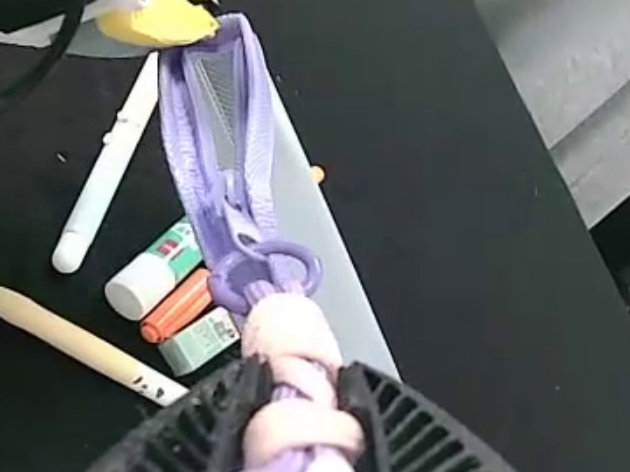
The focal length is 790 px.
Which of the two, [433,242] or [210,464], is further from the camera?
[433,242]

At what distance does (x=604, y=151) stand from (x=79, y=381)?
0.599 metres

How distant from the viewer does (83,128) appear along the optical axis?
1.179ft

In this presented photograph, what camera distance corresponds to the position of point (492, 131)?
0.543 meters

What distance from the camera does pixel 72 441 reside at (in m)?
0.304

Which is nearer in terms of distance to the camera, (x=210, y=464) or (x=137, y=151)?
(x=210, y=464)

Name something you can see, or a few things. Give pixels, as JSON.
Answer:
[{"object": "zip ring", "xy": [266, 268]}]

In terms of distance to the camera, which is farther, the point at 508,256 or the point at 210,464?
the point at 508,256

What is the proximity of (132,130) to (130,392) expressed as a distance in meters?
0.120

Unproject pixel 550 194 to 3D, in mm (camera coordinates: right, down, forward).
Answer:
(167, -29, 555)

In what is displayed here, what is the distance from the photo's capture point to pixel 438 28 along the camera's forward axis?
1.824 feet

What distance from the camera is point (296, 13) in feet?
1.552

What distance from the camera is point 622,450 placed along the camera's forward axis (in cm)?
48.7

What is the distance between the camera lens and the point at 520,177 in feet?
1.774

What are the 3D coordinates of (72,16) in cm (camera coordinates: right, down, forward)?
(-6.5, -5.9, 21.9)

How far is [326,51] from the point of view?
474 mm

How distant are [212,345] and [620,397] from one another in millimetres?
299

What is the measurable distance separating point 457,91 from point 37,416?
0.352m
